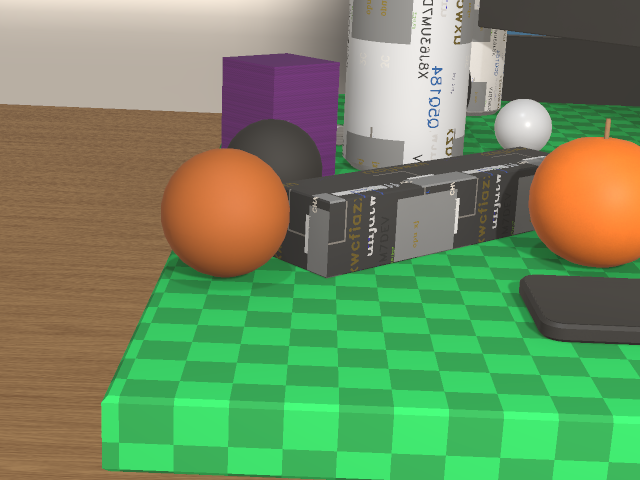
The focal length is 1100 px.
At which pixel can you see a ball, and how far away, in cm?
[523, 125], 81.1 cm

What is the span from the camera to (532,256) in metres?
0.580

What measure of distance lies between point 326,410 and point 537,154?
0.307 meters

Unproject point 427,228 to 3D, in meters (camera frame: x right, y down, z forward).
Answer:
(0.056, -0.006, 0.568)

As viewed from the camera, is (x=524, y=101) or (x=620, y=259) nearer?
(x=620, y=259)

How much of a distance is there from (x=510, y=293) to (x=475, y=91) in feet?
1.639

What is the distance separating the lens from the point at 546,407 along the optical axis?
1.306ft

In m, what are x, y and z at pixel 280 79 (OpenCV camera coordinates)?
(-0.024, -0.100, 0.682)

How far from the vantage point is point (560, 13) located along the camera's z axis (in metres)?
0.871

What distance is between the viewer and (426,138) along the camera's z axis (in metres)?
0.737

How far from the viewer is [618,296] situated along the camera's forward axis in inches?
19.55

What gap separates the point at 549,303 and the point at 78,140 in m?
4.024

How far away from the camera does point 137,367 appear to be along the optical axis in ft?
1.369

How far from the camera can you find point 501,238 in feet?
2.006

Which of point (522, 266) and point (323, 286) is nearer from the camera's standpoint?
point (323, 286)

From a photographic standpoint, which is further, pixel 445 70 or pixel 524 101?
pixel 524 101

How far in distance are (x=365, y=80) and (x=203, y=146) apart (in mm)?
3638

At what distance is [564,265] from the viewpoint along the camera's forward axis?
567 mm
